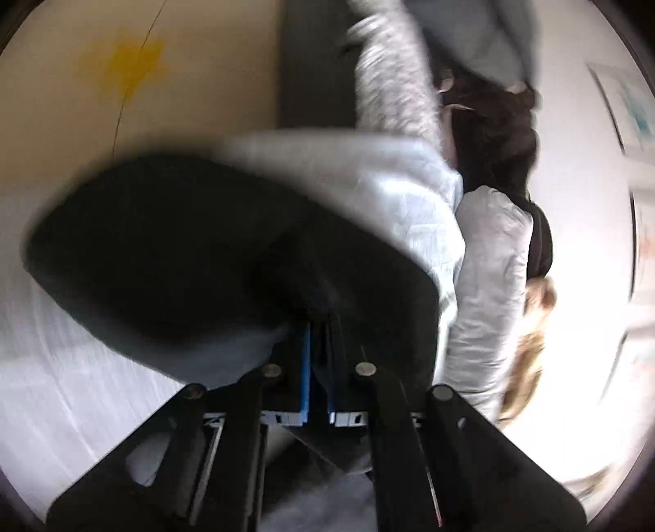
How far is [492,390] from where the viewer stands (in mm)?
455

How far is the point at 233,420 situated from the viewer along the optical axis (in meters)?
0.056

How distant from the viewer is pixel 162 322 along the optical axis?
11.6 cm

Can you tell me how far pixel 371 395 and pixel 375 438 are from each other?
0.060ft

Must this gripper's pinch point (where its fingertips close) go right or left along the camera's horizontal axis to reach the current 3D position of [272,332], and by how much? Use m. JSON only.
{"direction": "left", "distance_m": 0.026}

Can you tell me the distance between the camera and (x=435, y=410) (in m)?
0.063

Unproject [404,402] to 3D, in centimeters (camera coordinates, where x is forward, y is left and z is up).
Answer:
(6.5, -2.5, -4.2)

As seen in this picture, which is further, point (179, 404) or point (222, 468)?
point (179, 404)

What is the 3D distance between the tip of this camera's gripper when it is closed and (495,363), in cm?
56.7

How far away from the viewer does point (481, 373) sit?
46.6cm

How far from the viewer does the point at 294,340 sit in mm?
104

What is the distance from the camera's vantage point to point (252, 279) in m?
0.143

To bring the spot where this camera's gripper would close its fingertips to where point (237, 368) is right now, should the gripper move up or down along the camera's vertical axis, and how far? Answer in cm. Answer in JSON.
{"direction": "down", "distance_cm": 2.7}

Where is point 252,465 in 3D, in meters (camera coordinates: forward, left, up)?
(0.043, 0.016, -0.047)

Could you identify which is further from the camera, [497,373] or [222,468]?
[497,373]

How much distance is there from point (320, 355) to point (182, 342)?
2.99 inches

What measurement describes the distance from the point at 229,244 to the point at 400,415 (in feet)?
0.418

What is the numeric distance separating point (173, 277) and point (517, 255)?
650mm

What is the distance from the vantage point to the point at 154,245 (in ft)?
0.412

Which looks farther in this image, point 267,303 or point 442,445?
point 267,303

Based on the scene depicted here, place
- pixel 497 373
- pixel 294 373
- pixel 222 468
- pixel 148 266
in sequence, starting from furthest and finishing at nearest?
pixel 497 373 → pixel 148 266 → pixel 294 373 → pixel 222 468

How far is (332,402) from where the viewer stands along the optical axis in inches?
2.84

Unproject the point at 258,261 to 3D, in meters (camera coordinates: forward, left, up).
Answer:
(0.148, 0.037, 0.001)

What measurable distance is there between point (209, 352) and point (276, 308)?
4.7 cm

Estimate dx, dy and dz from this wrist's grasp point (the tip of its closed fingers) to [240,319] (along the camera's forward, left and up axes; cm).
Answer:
(0.1, 4.3, 0.4)

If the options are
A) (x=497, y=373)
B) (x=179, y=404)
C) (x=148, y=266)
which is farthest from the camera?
(x=497, y=373)

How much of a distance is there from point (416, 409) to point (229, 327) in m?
0.101
